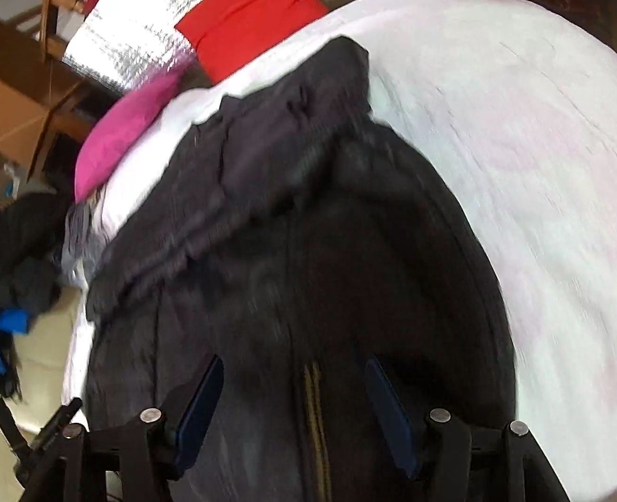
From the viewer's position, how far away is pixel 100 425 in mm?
231

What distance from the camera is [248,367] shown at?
15.3cm

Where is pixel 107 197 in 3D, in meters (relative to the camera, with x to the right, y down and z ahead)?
(-0.561, -0.168, 0.660)

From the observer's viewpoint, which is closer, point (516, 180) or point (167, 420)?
point (167, 420)

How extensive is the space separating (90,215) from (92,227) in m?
0.04

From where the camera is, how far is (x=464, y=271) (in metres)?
0.12

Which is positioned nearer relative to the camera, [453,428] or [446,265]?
[453,428]

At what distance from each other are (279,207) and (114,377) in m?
0.26

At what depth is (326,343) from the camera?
5.31 inches

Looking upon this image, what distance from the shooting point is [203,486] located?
0.423 ft

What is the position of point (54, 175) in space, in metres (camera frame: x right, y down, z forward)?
(-0.916, -0.311, 0.715)

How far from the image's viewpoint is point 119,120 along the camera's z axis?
541 millimetres

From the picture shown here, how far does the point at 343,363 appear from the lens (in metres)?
0.13

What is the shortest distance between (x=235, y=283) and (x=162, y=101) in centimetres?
68.1

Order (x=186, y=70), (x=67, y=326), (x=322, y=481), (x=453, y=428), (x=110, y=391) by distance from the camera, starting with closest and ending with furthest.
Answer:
(x=453, y=428)
(x=322, y=481)
(x=110, y=391)
(x=67, y=326)
(x=186, y=70)

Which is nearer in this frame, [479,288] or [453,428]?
[453,428]

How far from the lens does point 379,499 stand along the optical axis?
3.40 inches

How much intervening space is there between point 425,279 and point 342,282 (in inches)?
1.68

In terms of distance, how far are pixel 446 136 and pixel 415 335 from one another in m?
0.13

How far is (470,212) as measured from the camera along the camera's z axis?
13.5 centimetres

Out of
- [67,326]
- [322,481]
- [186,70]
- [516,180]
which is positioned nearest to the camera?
[322,481]

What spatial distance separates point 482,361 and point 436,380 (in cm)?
2.1

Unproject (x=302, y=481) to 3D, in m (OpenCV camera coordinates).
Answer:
(-0.001, 0.109, 0.105)
